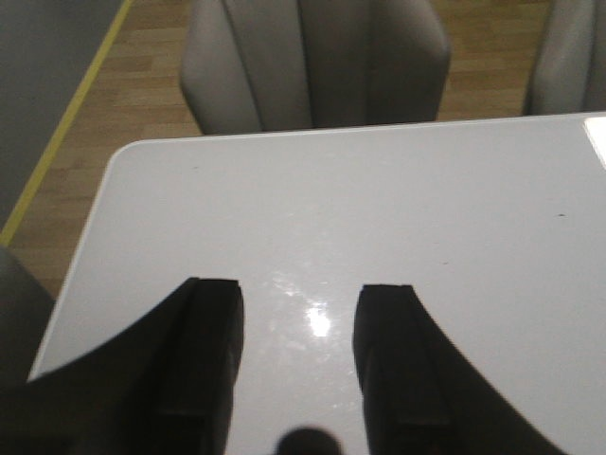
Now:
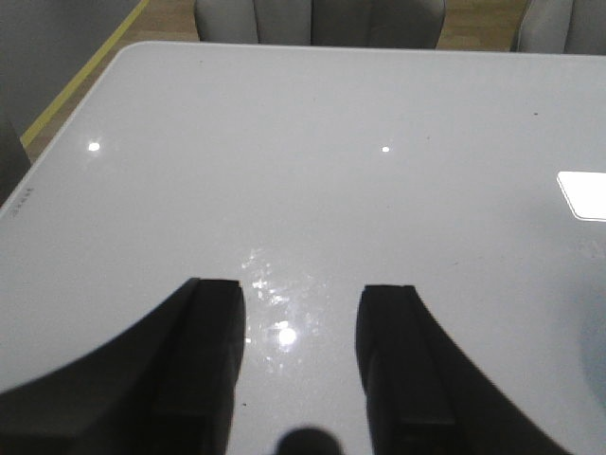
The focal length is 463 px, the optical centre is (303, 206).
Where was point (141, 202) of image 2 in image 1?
hidden
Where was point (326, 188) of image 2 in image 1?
[339, 351]
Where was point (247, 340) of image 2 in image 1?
out of view
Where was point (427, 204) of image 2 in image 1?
hidden
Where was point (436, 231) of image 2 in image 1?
hidden
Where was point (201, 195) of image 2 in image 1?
hidden
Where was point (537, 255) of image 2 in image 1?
[570, 438]
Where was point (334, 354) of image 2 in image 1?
out of view
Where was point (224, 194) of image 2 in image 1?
hidden
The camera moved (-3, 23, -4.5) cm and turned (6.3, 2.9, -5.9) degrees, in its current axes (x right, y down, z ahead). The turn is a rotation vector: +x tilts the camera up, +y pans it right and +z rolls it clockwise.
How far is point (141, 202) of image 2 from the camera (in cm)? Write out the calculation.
Same point in image 1: hidden, so can't triangulate
Depth by eye ≈ 50.5 cm
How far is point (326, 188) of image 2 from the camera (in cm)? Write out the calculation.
Same point in image 1: (339, 351)
Lens distortion: small
With the camera's turn undone = (339, 351) rotated by (-6.3, -2.9, 5.9) degrees = (298, 411)
Disparity in y = 411 - 188 = 223 px
Pixels from centre = 411 - 206 = 205 px
Depth = (focal length × move down - pixels from centre × move ahead) / disparity = (463 × 23 - 205 × (-4.5)) / 223 = (10649 - (-922.5)) / 223 = 11571.5 / 223 = 51.9 cm
